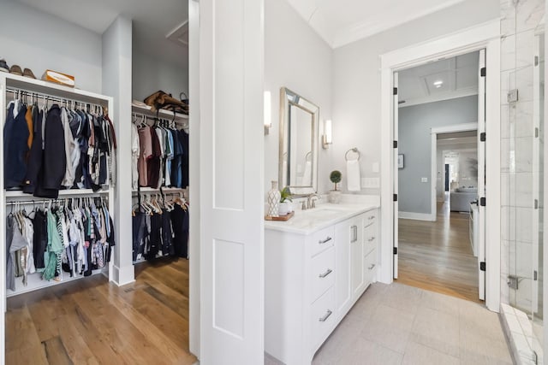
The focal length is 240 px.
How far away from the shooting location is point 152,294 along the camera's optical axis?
230cm

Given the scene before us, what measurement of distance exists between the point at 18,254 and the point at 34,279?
492 mm

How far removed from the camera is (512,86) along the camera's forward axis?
1.97m

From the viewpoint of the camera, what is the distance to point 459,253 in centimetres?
350

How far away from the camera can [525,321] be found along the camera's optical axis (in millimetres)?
1739

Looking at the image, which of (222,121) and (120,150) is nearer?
(222,121)

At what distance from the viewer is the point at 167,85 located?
3.55 metres

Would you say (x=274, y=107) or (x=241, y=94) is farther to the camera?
(x=274, y=107)

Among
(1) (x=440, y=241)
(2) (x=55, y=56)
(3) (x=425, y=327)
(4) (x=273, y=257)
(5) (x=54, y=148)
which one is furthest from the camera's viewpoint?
(1) (x=440, y=241)

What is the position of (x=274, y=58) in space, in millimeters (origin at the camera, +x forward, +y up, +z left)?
(2068, 1070, -4)

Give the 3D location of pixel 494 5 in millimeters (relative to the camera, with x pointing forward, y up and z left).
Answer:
(2105, 1555, -1934)

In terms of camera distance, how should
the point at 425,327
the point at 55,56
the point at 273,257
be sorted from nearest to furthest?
the point at 273,257 < the point at 425,327 < the point at 55,56

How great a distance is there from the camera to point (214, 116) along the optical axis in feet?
4.29

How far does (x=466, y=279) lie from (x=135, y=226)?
3.80m

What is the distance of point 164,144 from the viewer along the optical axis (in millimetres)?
3025

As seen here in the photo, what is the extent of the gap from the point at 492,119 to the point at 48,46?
172 inches

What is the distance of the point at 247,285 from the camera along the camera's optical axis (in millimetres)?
1193

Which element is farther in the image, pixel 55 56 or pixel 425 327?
pixel 55 56

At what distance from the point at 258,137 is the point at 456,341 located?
1955mm

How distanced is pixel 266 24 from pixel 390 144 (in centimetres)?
171

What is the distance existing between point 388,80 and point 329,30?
0.91 metres

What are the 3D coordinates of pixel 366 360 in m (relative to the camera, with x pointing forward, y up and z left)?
(1.48, -1.10, -0.57)

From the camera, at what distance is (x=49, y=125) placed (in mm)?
2145
